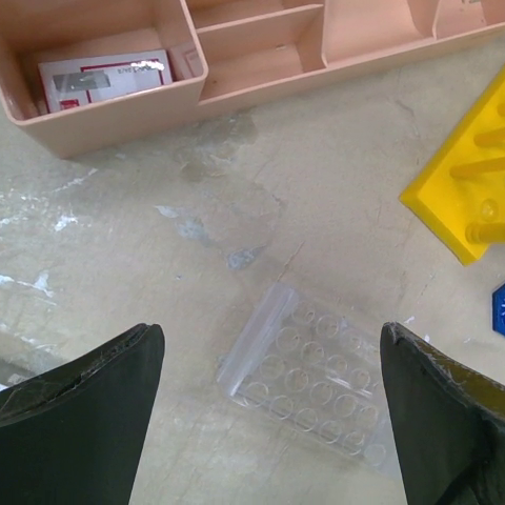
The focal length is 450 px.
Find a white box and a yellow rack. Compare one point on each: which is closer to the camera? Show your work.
White box: at (84, 81), depth ~ 24.8 cm
Yellow rack: at (468, 189), depth ~ 33.1 cm
Depths: 24.8 < 33.1
Answer: white box
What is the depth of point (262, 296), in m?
0.30
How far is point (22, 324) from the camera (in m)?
0.26
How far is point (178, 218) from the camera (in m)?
0.28
